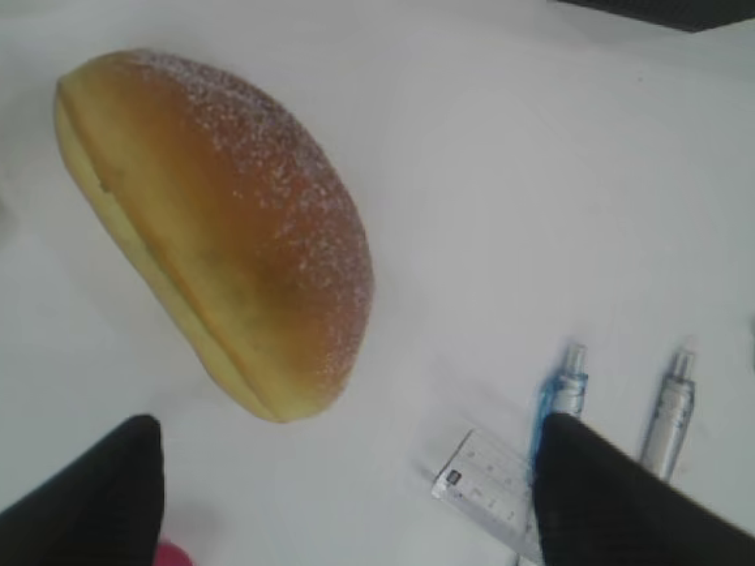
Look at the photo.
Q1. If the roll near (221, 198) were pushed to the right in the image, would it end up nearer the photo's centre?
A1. yes

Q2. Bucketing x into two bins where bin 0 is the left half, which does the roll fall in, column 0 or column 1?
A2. column 0

